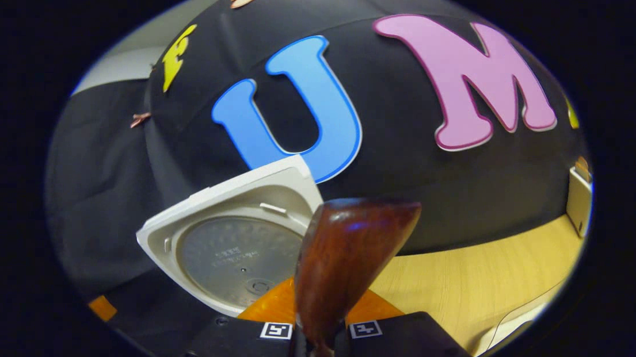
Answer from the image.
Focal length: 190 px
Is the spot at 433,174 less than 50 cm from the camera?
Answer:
yep
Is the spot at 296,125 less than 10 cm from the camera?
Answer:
nope
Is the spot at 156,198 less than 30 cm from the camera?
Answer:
nope
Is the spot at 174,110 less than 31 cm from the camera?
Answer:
nope
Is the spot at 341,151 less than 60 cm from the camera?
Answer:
yep
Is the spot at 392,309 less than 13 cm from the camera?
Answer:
yep
